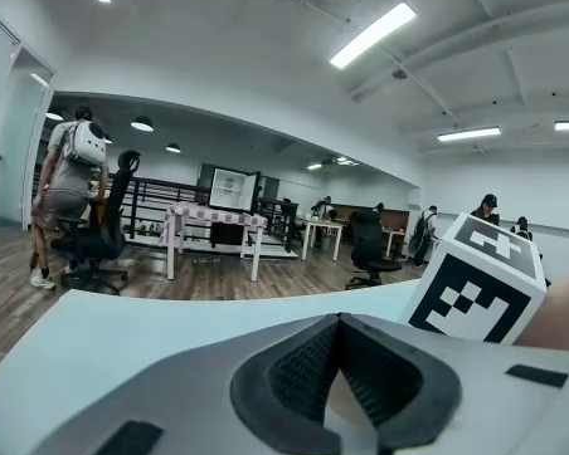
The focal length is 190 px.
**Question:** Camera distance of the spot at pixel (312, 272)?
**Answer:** Roughly 276.4cm from the viewpoint.

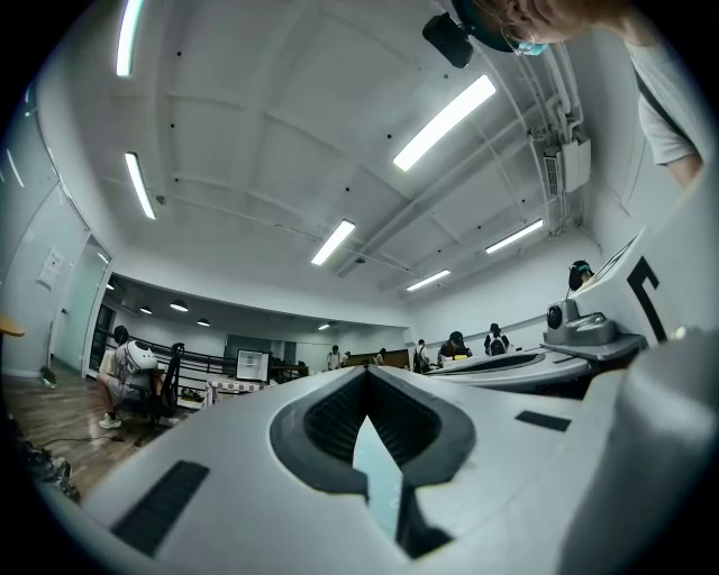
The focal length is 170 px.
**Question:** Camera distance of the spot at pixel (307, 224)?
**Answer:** Roughly 324.3cm from the viewpoint.

